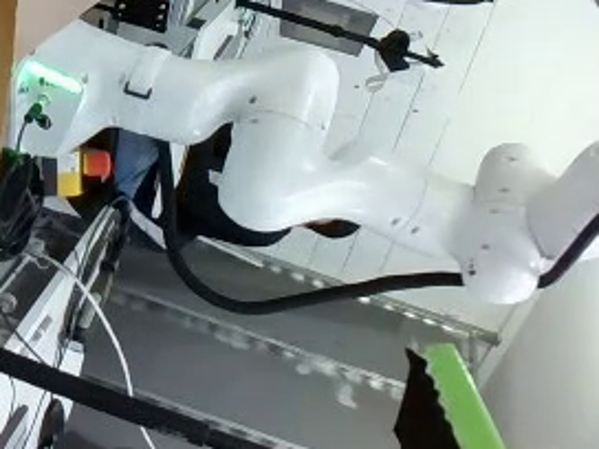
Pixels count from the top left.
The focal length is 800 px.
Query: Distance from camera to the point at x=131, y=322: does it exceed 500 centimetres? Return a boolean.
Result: false
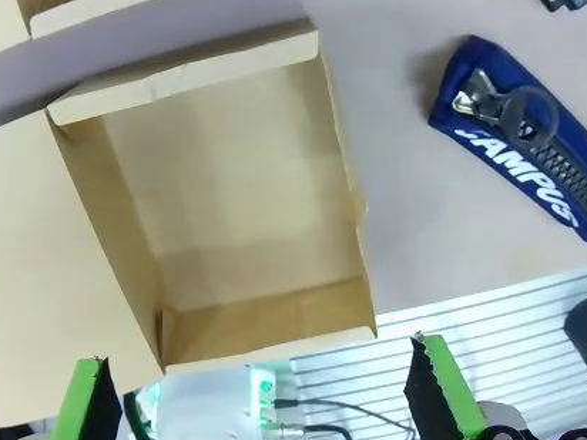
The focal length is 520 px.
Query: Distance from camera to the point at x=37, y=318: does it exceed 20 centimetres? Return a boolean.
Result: true
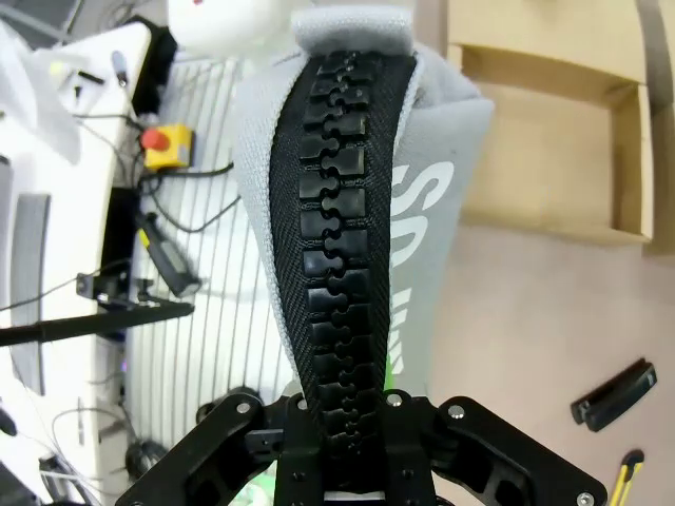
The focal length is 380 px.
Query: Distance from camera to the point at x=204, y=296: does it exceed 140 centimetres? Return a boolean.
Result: false
